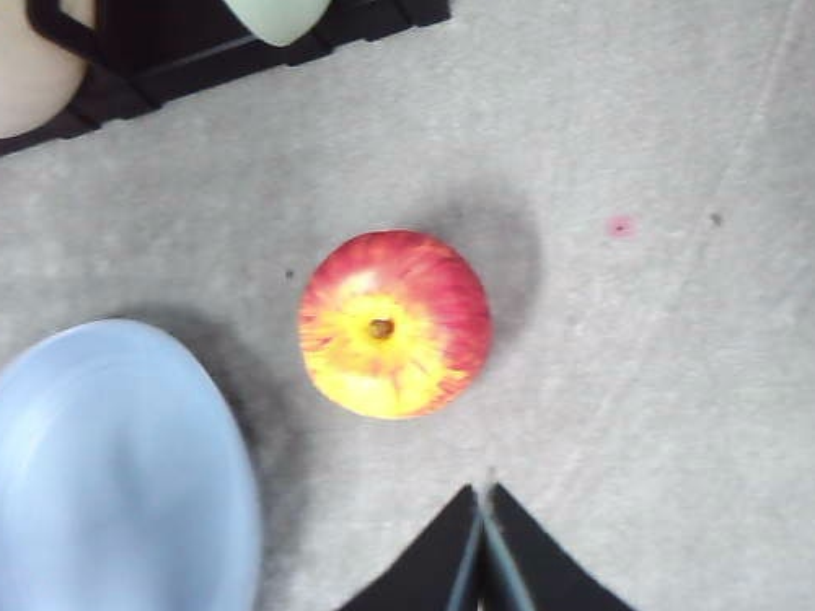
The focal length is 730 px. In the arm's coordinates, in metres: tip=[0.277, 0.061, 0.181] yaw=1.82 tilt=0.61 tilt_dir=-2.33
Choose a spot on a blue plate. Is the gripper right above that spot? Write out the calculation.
Blue plate: pixel (100, 494)
Spot straight below the gripper: (632, 482)
Gap right in the image ≈ -0.279 m
Gap up in the image ≈ -0.013 m
Image right, in the arm's axes = (cos(yaw), sin(yaw)) = (cos(1.82), sin(1.82)) = (-0.247, 0.969)
Image up, in the arm's axes = (-sin(yaw), cos(yaw)) = (-0.969, -0.247)
Move = gap right × image right + gap up × image up = -0.279 × (-0.247, 0.969) + (-0.013) × (-0.969, -0.247) = (0.082, -0.267) m
Goal = tip + move = (0.277, 0.061) + (0.082, -0.267) = (0.359, -0.206) m
Length of the move = √(0.082² + (-0.267)²) = 0.279 m
Lined up (within 0.02 m)? 0.279 ≥ 0.02, so no
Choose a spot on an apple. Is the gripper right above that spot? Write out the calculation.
Apple: pixel (393, 323)
Spot straight below the gripper: (632, 482)
Gap right in the image ≈ -0.078 m
Gap up in the image ≈ 0.058 m
Image right, in the arm's axes = (cos(yaw), sin(yaw)) = (cos(1.82), sin(1.82)) = (-0.247, 0.969)
Image up, in the arm's axes = (-sin(yaw), cos(yaw)) = (-0.969, -0.247)
Move = gap right × image right + gap up × image up = -0.078 × (-0.247, 0.969) + 0.058 × (-0.969, -0.247) = (-0.037, -0.090) m
Goal = tip + move = (0.277, 0.061) + (-0.037, -0.090) = (0.240, -0.029) m
Length of the move = √((-0.037)² + (-0.090)²) = 0.097 m
Lined up (within 0.02 m)? 0.097 ≥ 0.02, so no
